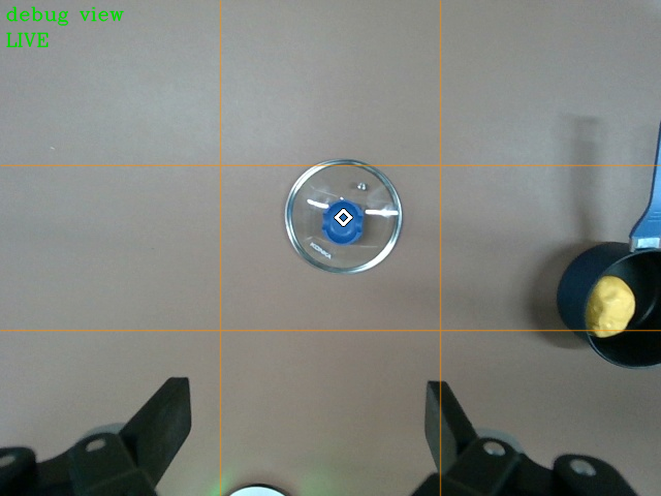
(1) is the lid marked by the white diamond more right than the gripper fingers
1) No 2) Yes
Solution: 2
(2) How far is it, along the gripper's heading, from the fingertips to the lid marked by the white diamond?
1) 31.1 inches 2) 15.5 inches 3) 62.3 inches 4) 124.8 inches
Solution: 2
